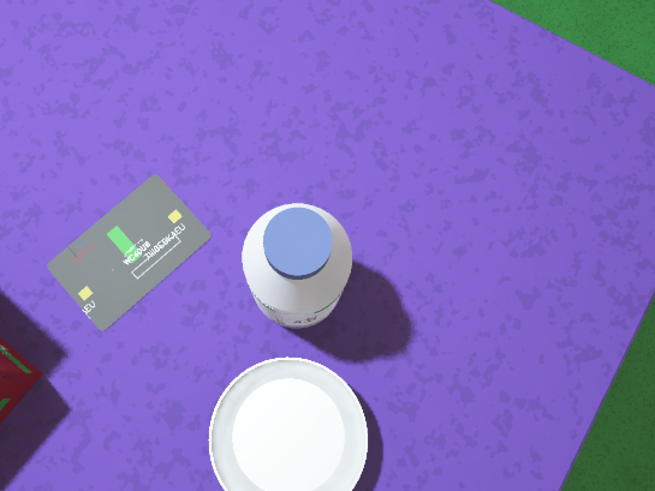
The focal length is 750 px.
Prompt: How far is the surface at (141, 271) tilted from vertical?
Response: 90°

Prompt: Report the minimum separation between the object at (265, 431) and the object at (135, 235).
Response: 77 millimeters

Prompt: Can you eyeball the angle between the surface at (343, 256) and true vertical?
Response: 28°

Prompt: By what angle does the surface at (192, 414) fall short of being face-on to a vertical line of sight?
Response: 0°

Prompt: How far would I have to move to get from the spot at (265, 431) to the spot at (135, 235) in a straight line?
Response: 138 millimeters

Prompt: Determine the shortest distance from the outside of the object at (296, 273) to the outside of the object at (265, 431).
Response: 18 millimeters

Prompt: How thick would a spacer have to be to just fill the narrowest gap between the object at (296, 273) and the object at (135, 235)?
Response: 32 millimeters

